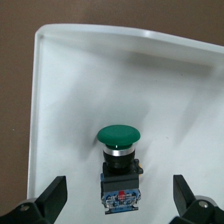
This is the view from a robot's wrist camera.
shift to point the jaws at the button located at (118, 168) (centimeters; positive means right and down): -0.1, -1.0
